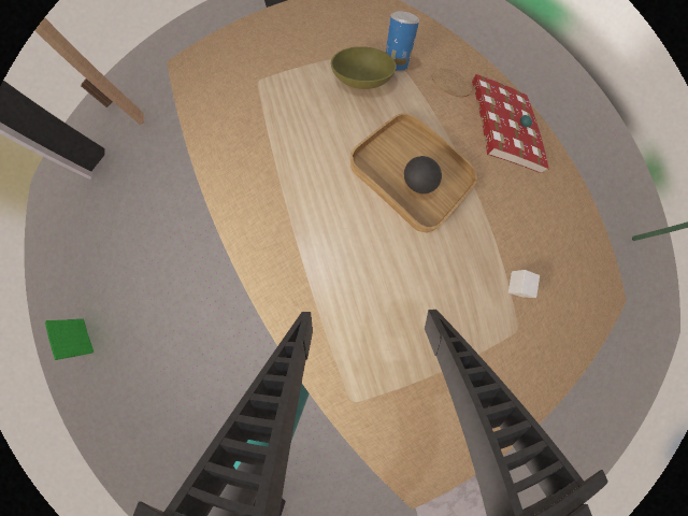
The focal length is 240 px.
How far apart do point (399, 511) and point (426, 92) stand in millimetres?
2111

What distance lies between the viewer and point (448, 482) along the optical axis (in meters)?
0.291

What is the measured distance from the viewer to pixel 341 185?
14.19 inches

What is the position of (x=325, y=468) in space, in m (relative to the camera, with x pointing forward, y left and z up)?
(0.988, 0.107, -1.196)

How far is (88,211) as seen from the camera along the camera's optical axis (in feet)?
3.991

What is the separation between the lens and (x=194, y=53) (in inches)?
16.86

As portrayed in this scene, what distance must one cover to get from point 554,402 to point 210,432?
1.634m

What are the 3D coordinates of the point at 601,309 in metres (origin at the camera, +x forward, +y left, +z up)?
(0.322, -0.617, -0.122)

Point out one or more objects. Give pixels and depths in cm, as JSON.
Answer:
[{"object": "bowl", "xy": [362, 67], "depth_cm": 38.6}, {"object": "block", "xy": [524, 284], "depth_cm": 29.9}, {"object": "book", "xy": [507, 125], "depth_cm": 34.6}, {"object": "tray", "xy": [391, 160], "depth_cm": 36.1}, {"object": "can", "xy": [401, 38], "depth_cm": 29.9}, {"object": "ball", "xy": [423, 174], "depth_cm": 30.2}]

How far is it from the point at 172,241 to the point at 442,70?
1.487 metres

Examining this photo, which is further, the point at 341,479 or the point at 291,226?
the point at 341,479

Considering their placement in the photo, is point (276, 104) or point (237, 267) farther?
point (276, 104)

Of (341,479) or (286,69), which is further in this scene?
(341,479)

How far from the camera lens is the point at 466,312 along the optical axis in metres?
0.334

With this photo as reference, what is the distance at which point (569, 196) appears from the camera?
35.5 centimetres

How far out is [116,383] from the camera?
1046 millimetres

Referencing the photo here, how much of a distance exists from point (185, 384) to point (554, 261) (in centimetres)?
169.4

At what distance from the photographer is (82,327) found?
1.052m
